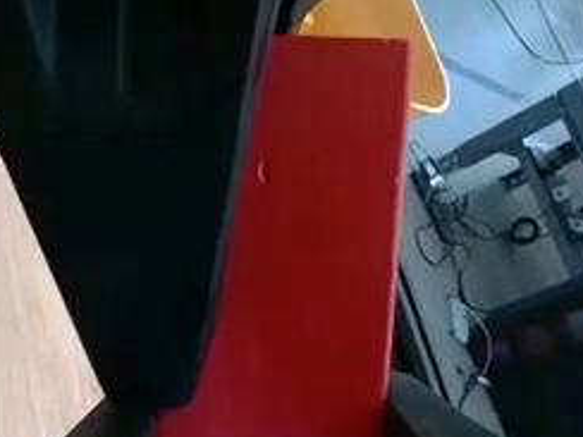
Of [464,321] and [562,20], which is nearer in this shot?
[464,321]

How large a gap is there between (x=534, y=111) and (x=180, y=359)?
3073mm

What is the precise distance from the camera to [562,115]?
9.303 ft

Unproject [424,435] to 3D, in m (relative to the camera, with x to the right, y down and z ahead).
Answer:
(0.014, 0.024, 0.086)

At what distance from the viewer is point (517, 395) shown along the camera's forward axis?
2.41 metres

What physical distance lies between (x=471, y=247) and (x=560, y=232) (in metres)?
0.43

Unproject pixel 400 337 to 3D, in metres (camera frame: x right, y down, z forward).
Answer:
(0.055, 0.063, 0.415)

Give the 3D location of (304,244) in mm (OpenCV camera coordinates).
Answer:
(1, 3, 100)

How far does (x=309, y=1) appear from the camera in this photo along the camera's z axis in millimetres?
120

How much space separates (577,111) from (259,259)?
9.324ft

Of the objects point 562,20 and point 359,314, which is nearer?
point 359,314

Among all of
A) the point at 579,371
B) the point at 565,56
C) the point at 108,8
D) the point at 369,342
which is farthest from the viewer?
the point at 565,56

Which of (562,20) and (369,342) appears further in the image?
(562,20)

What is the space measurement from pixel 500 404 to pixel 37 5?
99.19 inches

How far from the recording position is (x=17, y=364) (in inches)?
9.39

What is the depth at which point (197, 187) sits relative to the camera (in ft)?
0.28

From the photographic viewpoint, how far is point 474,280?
2.66m

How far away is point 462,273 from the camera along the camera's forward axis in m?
2.62

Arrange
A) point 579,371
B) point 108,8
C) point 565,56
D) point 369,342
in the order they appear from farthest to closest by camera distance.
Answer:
point 565,56 > point 579,371 > point 369,342 > point 108,8

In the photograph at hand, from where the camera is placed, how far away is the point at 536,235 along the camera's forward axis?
3.23 metres

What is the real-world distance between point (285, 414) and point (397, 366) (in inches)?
12.39

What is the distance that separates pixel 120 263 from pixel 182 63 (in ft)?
0.08

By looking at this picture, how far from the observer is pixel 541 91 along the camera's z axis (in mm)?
3830
